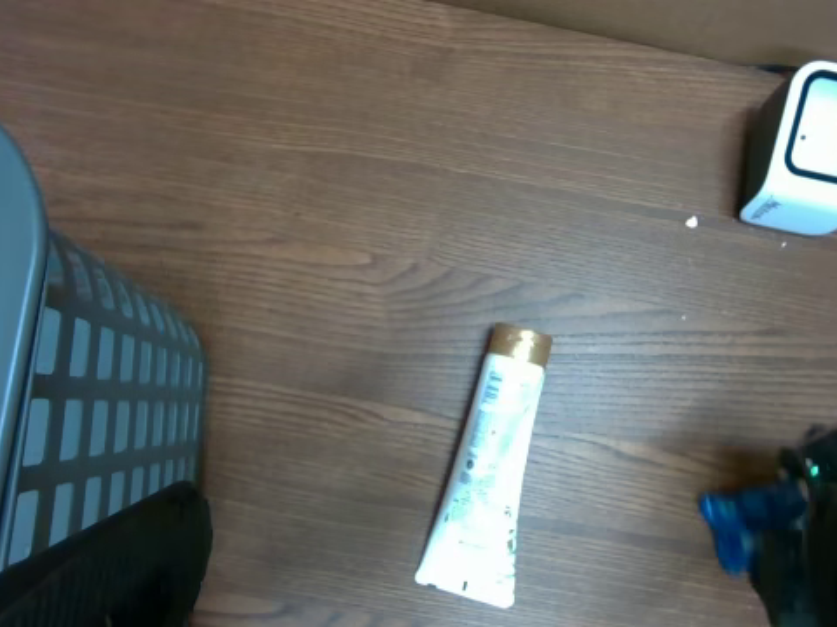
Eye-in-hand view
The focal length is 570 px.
- fingertips to the grey basket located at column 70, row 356, forward component along the approach axis only, in metres? Round it.
= 0.14
- fingertips to the tube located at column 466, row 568, forward component along the approach axis only, in metres? Round it.
= 0.23
- What's the left-right and up-down distance between where the gripper is pointing and the tube, in metres? Round it. Count right and down as positive.
= [-0.02, +0.29]
- Should you shift left or right to be lined up with the grey basket?
= left
